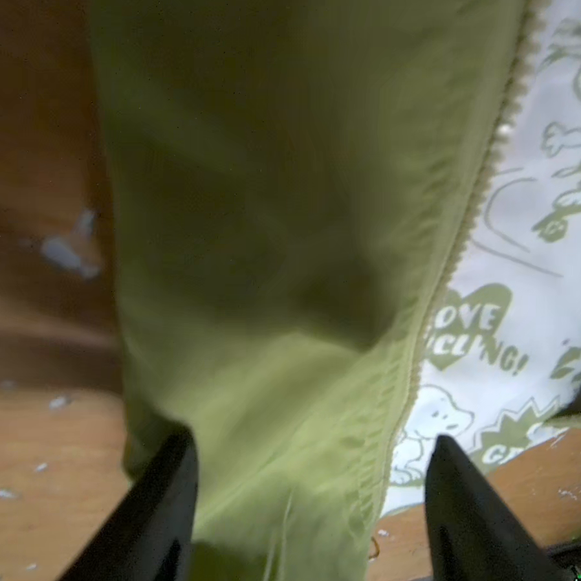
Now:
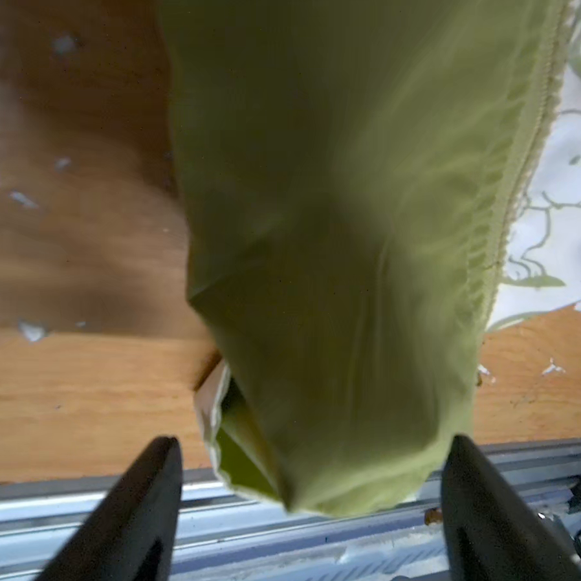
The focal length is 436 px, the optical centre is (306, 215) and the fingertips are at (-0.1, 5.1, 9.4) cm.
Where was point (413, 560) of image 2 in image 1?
out of view
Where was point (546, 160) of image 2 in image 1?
[415, 415]
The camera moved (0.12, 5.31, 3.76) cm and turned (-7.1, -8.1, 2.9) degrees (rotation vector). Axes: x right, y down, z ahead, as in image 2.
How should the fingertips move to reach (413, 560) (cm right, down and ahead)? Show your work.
Match in image 1: out of view, so can't triangulate
Depth ≈ 28.8 cm
Right of the camera ≈ 7.0 cm
Down from the camera ≈ 21.3 cm
Offset = (right, down, depth) - fingertips = (7.0, 21.3, 28.8) - (-0.1, 5.1, 9.4) = (7.1, 16.2, 19.4) cm
Between the fingers? no
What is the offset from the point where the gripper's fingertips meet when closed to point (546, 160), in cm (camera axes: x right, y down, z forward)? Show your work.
Match in image 1: (415, 415)
Lens distortion: small, but non-square pixels can throw off triangulation
Depth ≈ 10.4 cm
Right of the camera = (x - centre x) · depth / focal length = (546 - 306) · 10.4 / 436 = 5.7 cm
Down from the camera = (y - centre y) · depth / focal length = (160 - 215) · 10.4 / 436 = -1.3 cm
Offset = (right, down, depth) - fingertips = (5.7, -1.3, 10.4) - (-0.1, 5.1, 9.4) = (5.8, -6.4, 1.0) cm
Between the fingers? no
